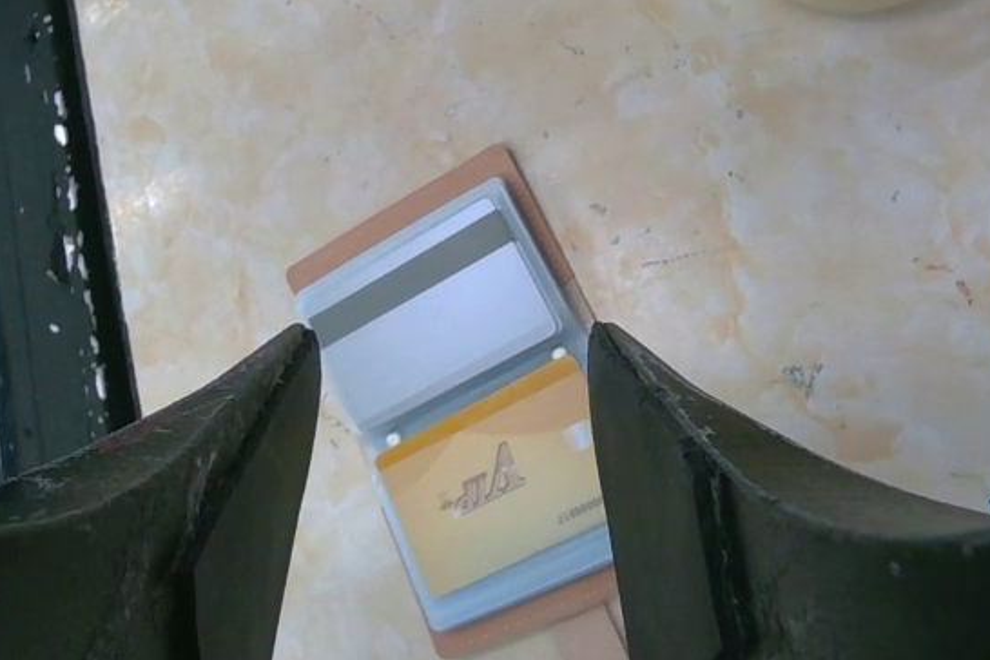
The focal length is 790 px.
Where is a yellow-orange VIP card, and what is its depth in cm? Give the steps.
Position in the image: (492, 483)
Opposite edges: (470, 405), (537, 552)
Span in the image = √((537 - 470)² + (552 - 405)²) = 162 px
True span ≈ 5.4 cm
Depth = focal length · true span / span in the image = 790 · 5.4 / 162 = 26.3 cm
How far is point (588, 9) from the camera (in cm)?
29.3
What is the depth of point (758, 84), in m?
0.27
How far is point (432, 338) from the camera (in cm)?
28.3
